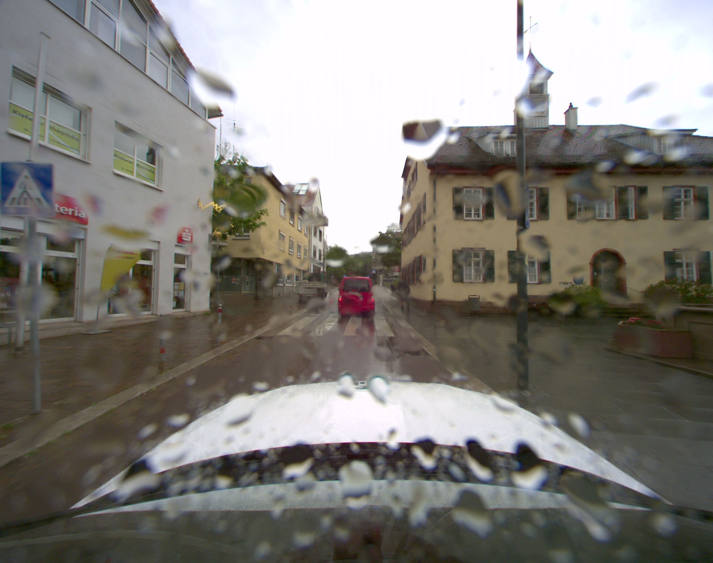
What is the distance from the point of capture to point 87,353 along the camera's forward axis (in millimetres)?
7606

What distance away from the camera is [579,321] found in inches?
465

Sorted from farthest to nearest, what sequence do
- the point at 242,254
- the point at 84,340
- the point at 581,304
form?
1. the point at 242,254
2. the point at 581,304
3. the point at 84,340

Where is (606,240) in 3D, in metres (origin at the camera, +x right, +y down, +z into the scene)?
(11.75, -1.89, 12.81)

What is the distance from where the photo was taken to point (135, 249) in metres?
7.89

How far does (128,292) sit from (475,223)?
1438 centimetres

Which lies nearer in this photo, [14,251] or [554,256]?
[14,251]

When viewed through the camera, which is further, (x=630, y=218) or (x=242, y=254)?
(x=242, y=254)

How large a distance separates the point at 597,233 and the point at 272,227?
22.5 m

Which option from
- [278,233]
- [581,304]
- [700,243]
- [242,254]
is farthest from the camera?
[278,233]

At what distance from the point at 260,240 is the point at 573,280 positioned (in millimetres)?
20621

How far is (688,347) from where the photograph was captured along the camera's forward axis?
16.5ft

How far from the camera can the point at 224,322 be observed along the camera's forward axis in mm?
7045

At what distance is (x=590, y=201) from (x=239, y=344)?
16257mm

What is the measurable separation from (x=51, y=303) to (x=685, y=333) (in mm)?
15299

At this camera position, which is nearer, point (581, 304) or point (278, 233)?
point (581, 304)

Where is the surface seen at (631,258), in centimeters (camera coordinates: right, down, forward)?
(1287, -101, 1273)

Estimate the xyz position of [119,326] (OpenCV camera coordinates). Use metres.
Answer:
(-7.53, 1.44, 8.31)

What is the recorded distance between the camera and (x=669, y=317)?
5311 mm

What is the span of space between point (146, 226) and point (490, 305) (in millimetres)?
14365

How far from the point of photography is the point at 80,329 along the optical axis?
743cm

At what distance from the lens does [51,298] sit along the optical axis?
7765 mm

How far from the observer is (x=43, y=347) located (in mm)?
6783
